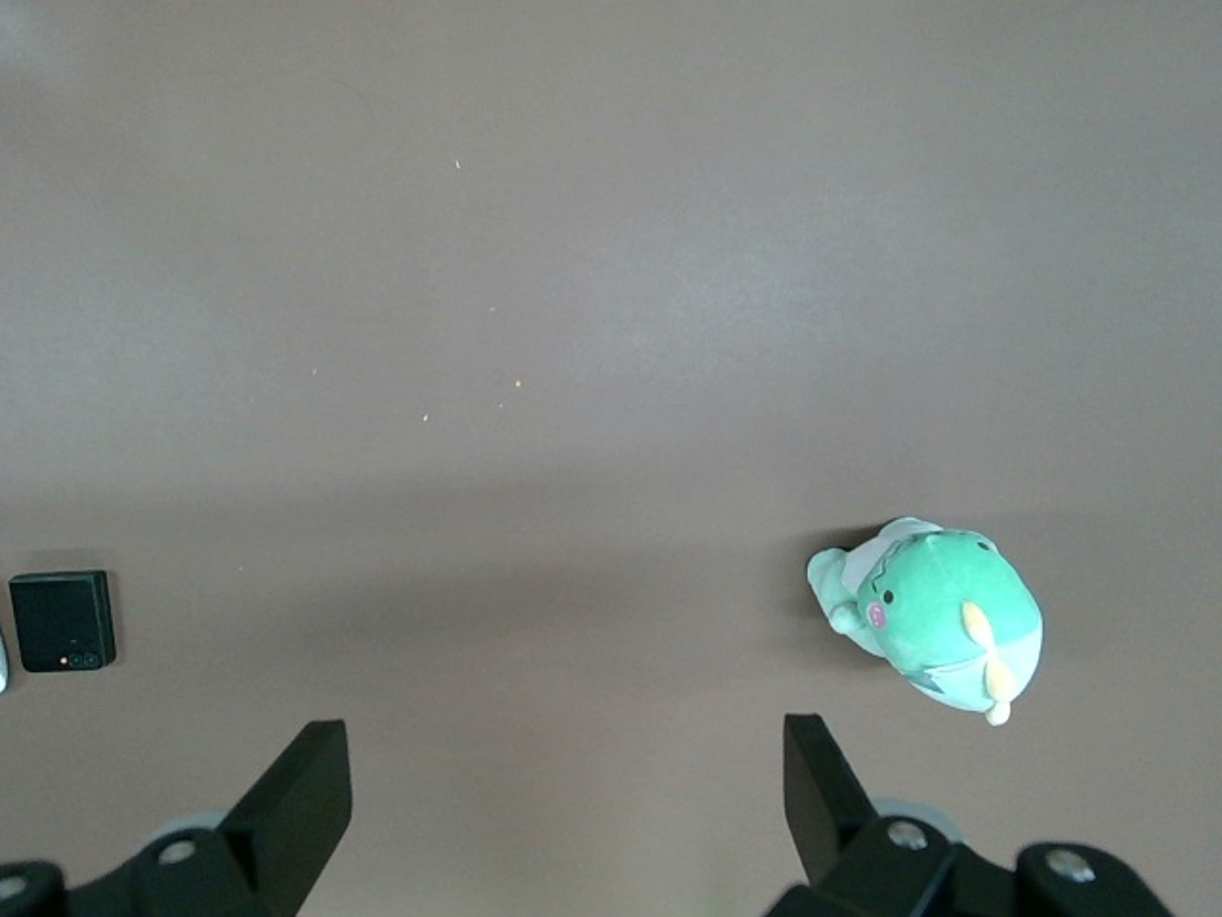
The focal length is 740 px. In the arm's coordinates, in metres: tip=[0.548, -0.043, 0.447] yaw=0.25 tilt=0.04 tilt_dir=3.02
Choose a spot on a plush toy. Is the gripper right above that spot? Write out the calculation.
Plush toy: at (927, 597)
Going straight down, the gripper lands at: (616, 478)
Offset right in the picture ≈ 0.190 m
Offset up in the picture ≈ -0.053 m
Picture right, in the arm's axes = (cos(yaw), sin(yaw)) = (cos(0.25), sin(0.25)) = (0.969, 0.247)
Picture up, in the arm's axes = (-sin(yaw), cos(yaw)) = (-0.247, 0.969)
Move = offset right × picture right + offset up × picture up = 0.190 × (0.969, 0.247) + (-0.053) × (-0.247, 0.969) = (0.197, -0.004) m
New position = tip + move = (0.548, -0.043) + (0.197, -0.004) = (0.745, -0.047) m
Distance to move = √(0.197² + (-0.004)²) = 0.197 m
Lined up (within 0.02 m)? 0.197 ≥ 0.02, so no
